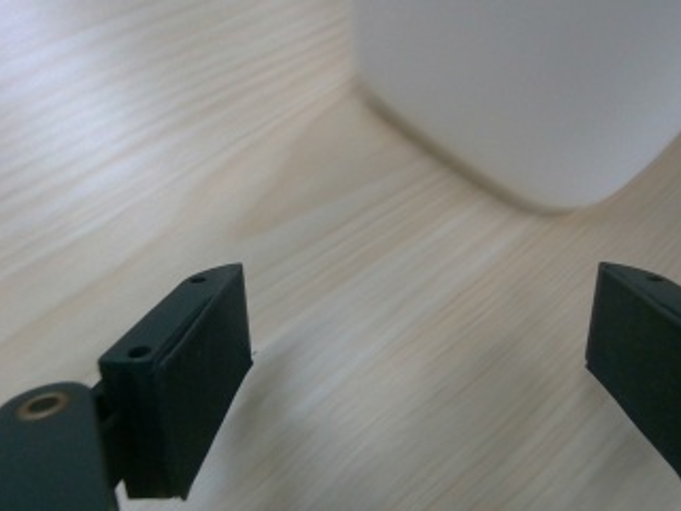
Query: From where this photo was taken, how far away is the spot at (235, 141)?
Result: 6.2 inches
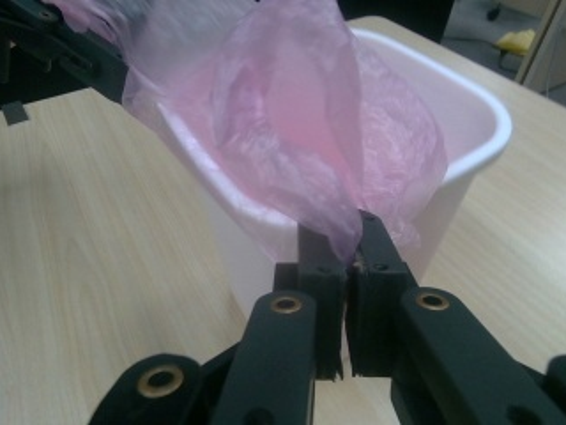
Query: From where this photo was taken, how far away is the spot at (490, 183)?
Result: 13.8 inches
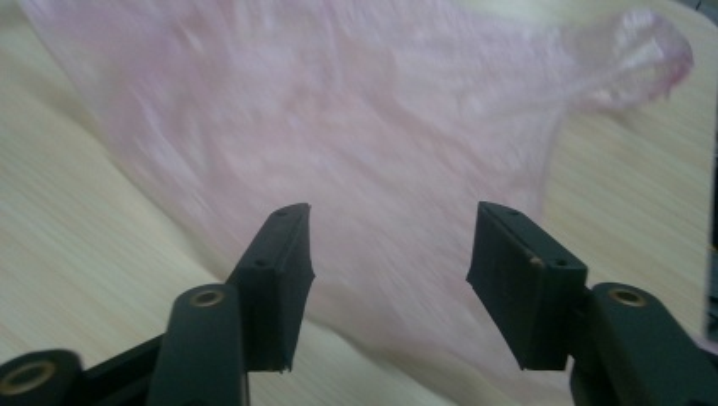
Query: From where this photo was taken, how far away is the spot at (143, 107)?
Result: 6.6 inches
